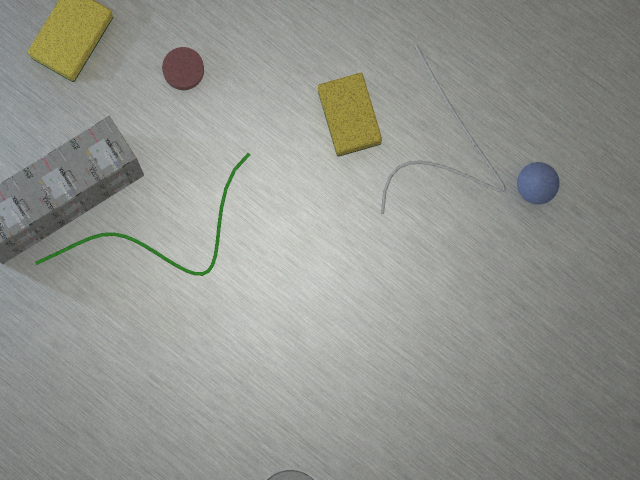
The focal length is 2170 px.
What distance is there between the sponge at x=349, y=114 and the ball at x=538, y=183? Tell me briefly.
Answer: The segment joining the sponge at x=349, y=114 and the ball at x=538, y=183 has a length of 0.27m.
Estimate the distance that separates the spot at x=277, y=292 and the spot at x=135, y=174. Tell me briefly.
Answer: Taking depth into account, the spot at x=277, y=292 and the spot at x=135, y=174 are 0.25m apart.
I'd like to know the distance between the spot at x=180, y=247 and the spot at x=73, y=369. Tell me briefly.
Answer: The spot at x=180, y=247 and the spot at x=73, y=369 are 0.22m apart.
